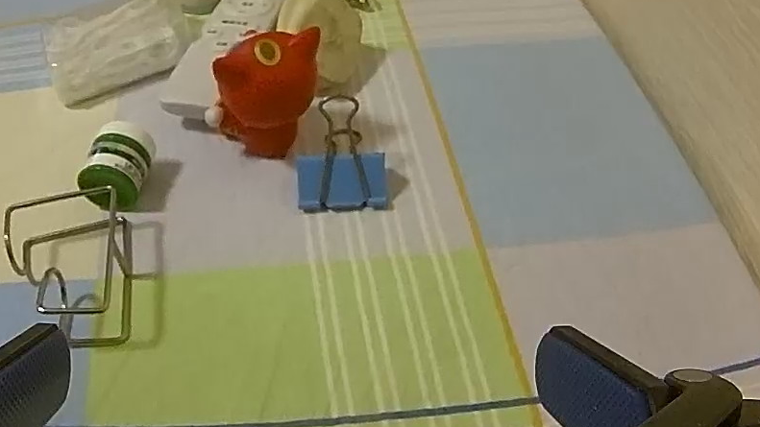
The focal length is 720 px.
If I push the green-and-white bottle @ 117,164 from its left side, will it move away from the centre or toward the centre of the photo?
toward the centre
If the green-and-white bottle @ 117,164 and the blue binder clip were accidentally swapped, on which side of the green-and-white bottle @ 117,164 would the blue binder clip then be, left or right?
left
